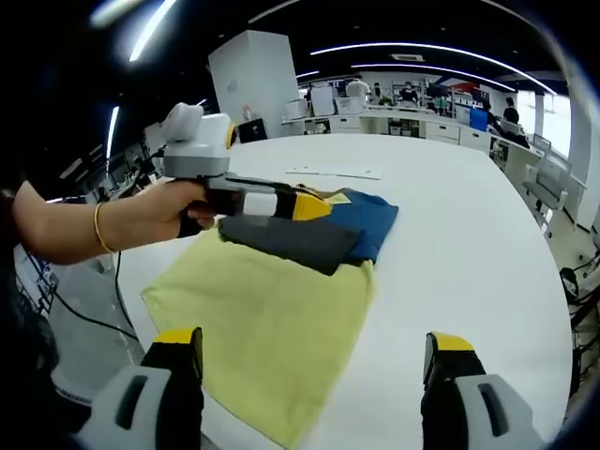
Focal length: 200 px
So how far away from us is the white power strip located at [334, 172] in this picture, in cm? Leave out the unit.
51.9
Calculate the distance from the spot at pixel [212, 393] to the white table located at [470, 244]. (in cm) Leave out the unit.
41.2
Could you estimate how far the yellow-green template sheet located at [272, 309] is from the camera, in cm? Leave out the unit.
22.4
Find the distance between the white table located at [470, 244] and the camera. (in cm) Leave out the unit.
24.4
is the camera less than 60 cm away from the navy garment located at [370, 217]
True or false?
true
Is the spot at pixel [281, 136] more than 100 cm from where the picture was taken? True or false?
true
